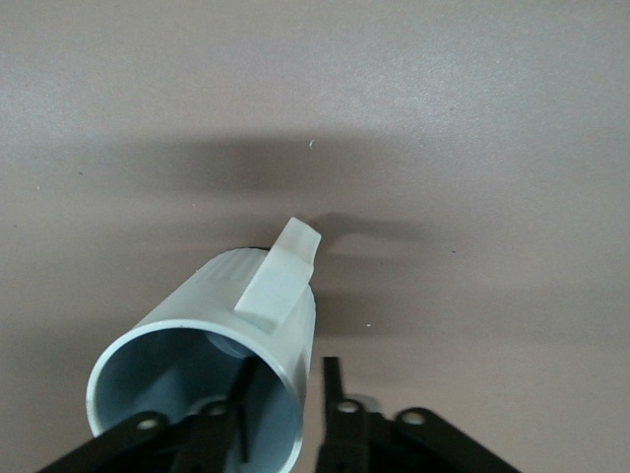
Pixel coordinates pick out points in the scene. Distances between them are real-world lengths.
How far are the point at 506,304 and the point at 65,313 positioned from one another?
0.908 feet

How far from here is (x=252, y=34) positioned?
0.192 m

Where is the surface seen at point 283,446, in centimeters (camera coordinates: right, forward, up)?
(-1.3, 14.5, -8.0)

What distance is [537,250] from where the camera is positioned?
0.210m

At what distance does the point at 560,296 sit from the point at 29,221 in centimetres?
32.0

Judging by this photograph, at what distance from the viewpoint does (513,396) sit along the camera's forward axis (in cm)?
23.6

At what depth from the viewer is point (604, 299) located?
0.214 m

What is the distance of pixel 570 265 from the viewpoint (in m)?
0.211

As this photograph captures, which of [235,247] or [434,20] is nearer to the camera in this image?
[434,20]

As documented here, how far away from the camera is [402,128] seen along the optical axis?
19.9 centimetres

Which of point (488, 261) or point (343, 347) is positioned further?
point (343, 347)

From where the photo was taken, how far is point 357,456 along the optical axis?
0.088 meters

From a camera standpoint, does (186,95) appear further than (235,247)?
No

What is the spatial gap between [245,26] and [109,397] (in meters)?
0.180

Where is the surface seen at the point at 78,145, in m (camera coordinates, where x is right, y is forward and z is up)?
(-0.137, 0.216, 0.053)

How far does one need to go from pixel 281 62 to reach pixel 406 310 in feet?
0.507

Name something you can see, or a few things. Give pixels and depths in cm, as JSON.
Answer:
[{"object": "handle", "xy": [281, 277], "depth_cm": 16.1}]

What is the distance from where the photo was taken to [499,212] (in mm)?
206
